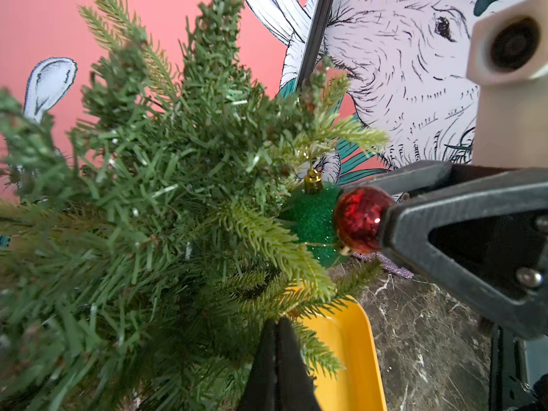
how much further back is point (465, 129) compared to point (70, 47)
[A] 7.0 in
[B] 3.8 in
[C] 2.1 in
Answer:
A
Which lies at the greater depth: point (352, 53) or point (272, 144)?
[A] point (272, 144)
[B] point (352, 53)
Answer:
B
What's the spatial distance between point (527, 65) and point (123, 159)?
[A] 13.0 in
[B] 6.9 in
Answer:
B
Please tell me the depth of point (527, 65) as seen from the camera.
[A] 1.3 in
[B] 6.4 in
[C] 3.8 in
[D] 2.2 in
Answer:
C
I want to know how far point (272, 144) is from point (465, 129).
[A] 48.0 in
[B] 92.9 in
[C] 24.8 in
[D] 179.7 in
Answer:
C
